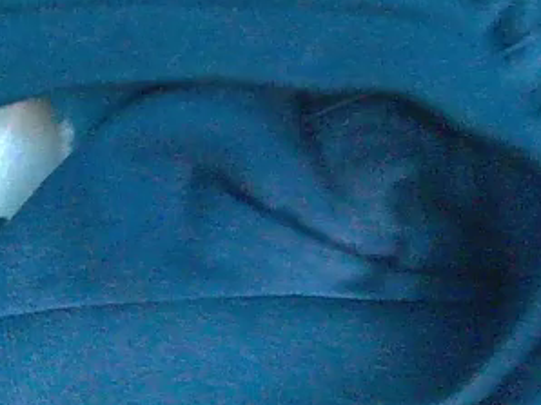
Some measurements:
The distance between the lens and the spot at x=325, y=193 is 0.131 m.
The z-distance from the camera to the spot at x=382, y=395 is 0.129 m.
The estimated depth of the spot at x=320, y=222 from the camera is 0.129 m.
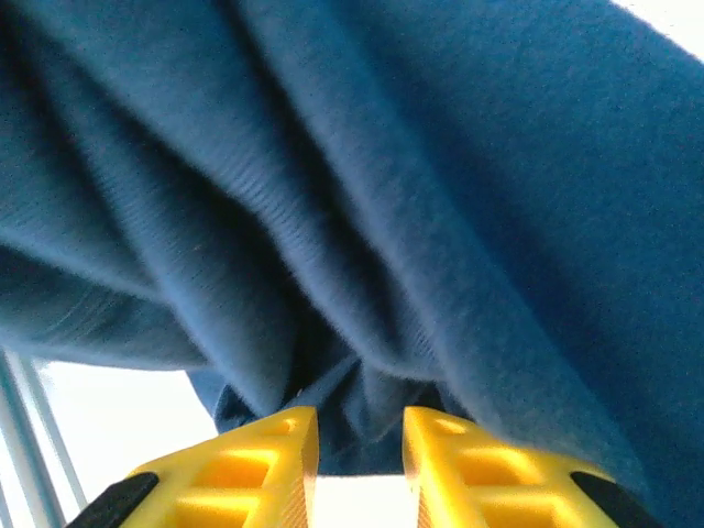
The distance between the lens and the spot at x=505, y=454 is 0.070 m.
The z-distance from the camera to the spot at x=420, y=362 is 0.071 m.
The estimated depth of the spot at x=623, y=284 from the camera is 0.073 m.
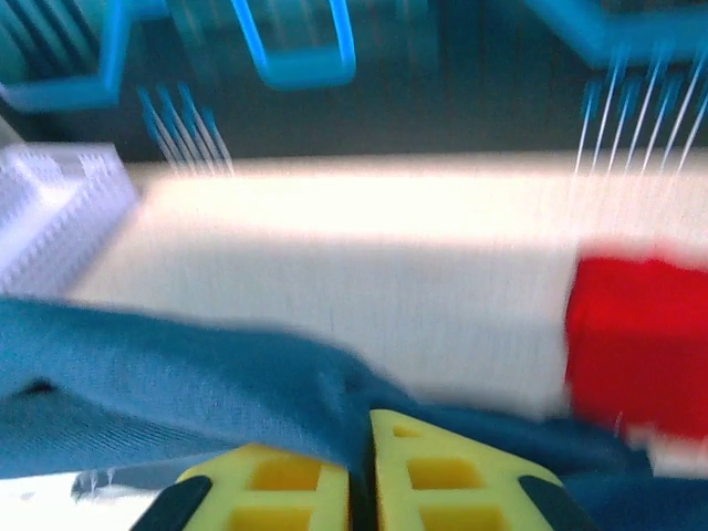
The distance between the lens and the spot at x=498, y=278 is 0.449 m.
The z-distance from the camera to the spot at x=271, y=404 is 0.077 m.
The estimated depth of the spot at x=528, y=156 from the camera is 0.549 m.
